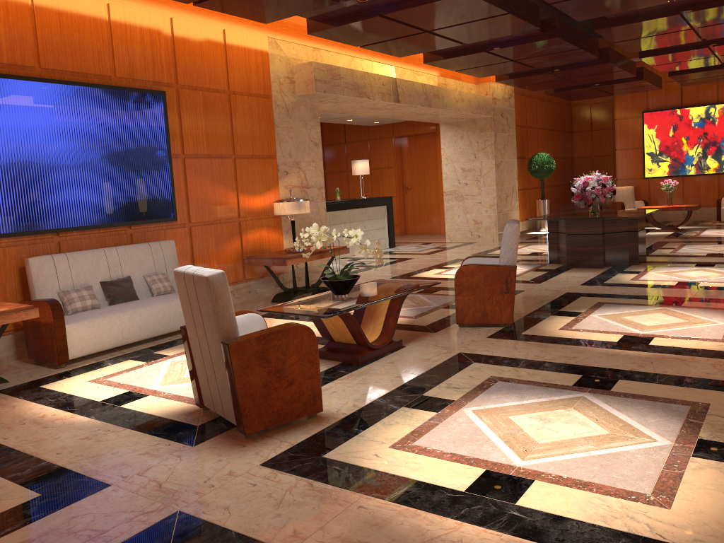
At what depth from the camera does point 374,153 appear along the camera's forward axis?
17.2 m

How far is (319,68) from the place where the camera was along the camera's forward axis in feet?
28.9

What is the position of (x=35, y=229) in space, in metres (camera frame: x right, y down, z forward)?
(-3.03, -0.16, 5.82)

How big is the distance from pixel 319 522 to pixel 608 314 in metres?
4.32

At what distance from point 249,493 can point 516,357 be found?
2575mm

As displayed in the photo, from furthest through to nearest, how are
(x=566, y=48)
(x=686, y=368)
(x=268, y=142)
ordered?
(x=566, y=48) > (x=268, y=142) > (x=686, y=368)

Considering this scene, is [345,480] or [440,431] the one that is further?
[440,431]

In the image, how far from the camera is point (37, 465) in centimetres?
335

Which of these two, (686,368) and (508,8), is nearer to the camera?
(686,368)

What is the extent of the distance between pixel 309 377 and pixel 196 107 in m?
4.74

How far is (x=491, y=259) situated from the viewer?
20.7 ft

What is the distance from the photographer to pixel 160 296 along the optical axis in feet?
20.9

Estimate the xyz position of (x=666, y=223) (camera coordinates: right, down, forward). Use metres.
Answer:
(7.55, -0.56, 15.54)

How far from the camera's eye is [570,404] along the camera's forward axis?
3743 mm

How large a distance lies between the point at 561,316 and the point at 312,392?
3265mm

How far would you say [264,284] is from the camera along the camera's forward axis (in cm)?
842

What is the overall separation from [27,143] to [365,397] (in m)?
4.01

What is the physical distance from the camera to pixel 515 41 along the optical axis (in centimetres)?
914

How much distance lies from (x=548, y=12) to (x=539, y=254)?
4.18m

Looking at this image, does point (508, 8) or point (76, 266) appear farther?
point (508, 8)

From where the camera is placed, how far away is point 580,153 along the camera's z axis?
63.8 ft

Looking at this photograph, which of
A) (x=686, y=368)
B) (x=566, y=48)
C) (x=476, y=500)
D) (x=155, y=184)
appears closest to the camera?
(x=476, y=500)

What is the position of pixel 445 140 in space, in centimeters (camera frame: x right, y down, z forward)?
(193, -244, 1443)
